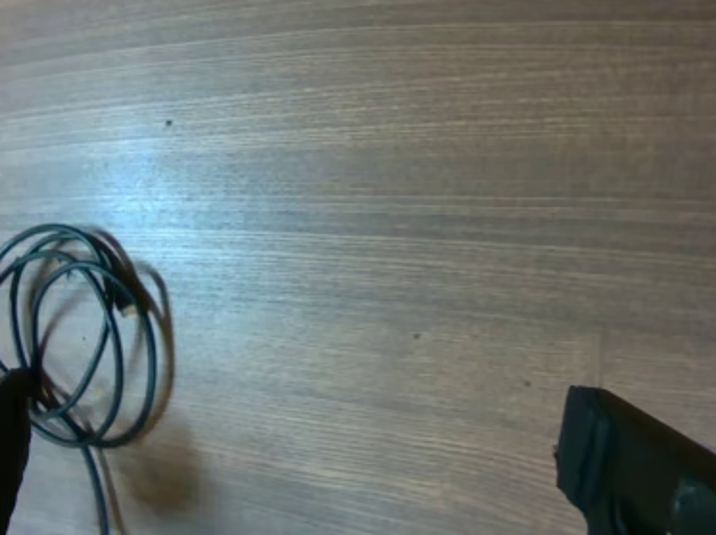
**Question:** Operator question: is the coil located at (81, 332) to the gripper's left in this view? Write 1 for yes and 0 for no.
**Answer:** 1

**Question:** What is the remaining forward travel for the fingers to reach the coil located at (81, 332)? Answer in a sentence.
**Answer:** It's 296 mm.

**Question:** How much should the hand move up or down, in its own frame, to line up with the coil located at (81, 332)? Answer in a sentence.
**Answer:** You'd move 213 mm down.

